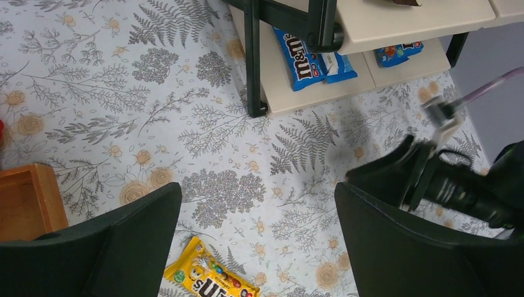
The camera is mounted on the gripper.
forward distance from fingertips along the approach axis to the wooden tray at (31, 206) (meters) = 0.074
the wooden tray at (31, 206) left or right of hand = left
